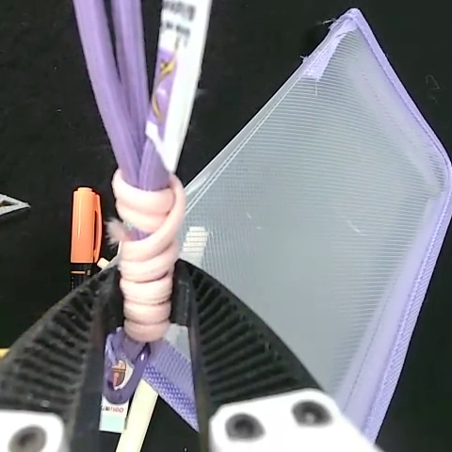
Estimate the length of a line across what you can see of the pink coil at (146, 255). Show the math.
True size: about 1.2 cm
Edges: (119, 255), (177, 257)
Apparent size = sqrt((177 - 119)^2 + (257 - 255)^2) = 58 px
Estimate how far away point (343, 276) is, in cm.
20.1
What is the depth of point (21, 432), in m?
0.055
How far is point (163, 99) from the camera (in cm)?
6.9
